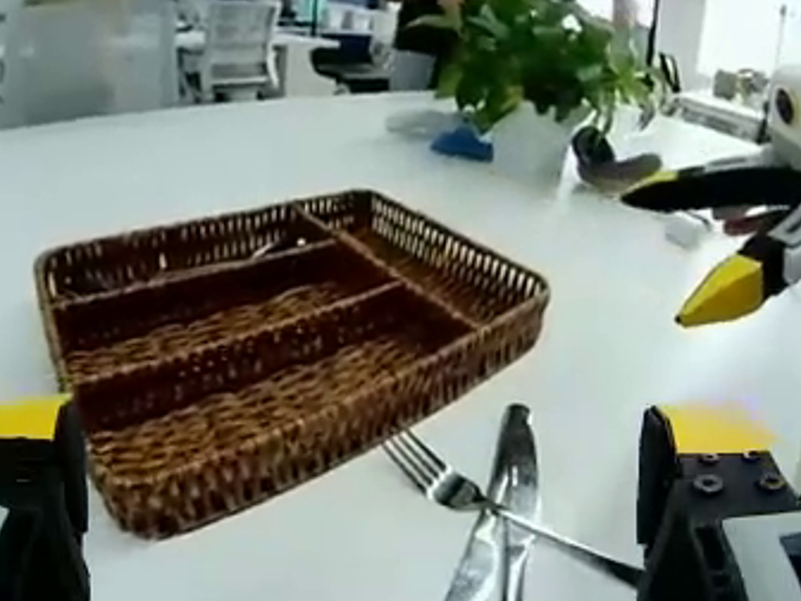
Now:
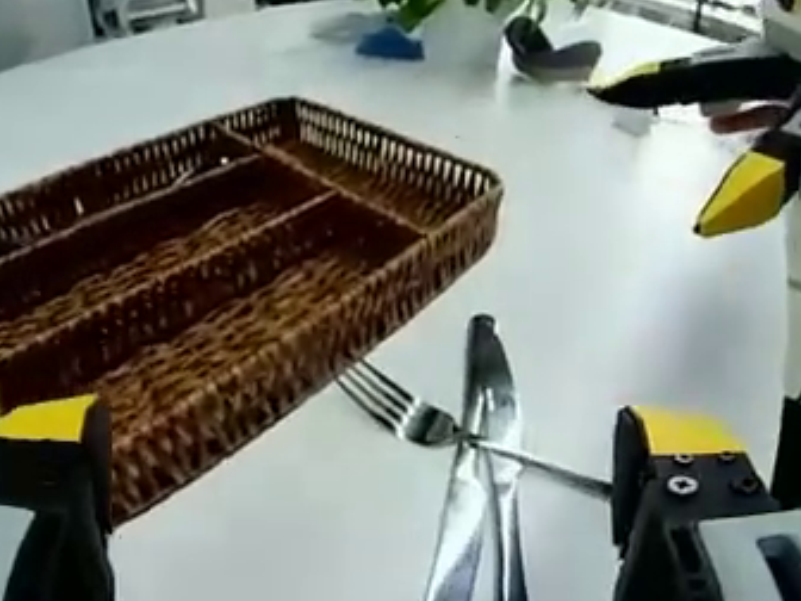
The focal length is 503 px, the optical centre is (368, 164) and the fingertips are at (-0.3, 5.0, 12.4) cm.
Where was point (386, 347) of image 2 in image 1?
[429, 423]
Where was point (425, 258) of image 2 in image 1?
[473, 349]
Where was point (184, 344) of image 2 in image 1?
[249, 397]
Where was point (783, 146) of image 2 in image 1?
[765, 249]
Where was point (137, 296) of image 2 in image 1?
[215, 350]
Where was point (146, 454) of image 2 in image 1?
[210, 480]
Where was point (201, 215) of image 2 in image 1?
[276, 288]
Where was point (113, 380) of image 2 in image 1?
[181, 417]
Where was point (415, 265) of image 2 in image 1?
[464, 355]
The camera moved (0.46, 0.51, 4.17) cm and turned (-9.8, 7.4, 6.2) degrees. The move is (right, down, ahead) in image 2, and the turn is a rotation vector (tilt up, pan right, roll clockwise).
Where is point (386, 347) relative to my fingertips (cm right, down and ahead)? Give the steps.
Same point in image 1: (429, 423)
Lens distortion: too large to triangulate
Depth ≈ 28.1 cm
Right of the camera ≈ 1.1 cm
Down from the camera ≈ 10.7 cm
From the fingertips = (right, down, depth) - fingertips = (1.1, 10.7, 28.1) - (-0.3, 5.0, 12.4) = (1.4, 5.7, 15.7) cm
Would closing now pinch that exact spot? no
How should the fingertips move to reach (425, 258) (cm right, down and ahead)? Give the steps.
Same point in image 1: (473, 349)
Lens distortion: too large to triangulate
Depth ≈ 29.2 cm
Right of the camera ≈ 3.4 cm
Down from the camera ≈ 5.6 cm
From the fingertips = (right, down, depth) - fingertips = (3.4, 5.6, 29.2) - (-0.3, 5.0, 12.4) = (3.7, 0.6, 16.8) cm
Would closing now pinch that exact spot? no
